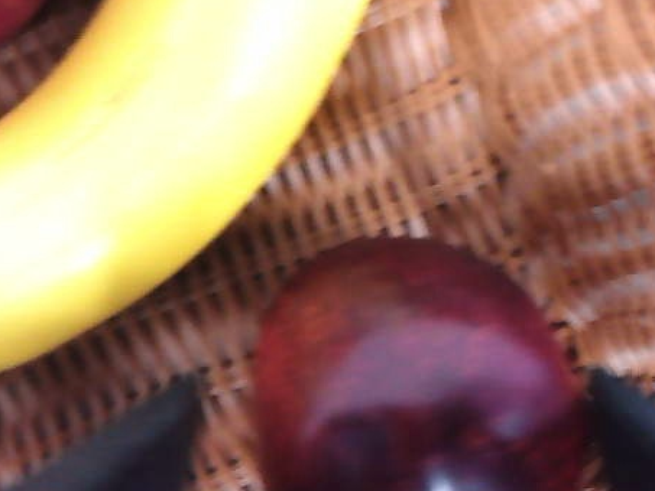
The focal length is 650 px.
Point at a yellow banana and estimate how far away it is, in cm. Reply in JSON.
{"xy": [155, 127], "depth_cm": 11.3}
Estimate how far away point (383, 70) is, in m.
0.159
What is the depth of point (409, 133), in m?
0.160
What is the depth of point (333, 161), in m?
0.158
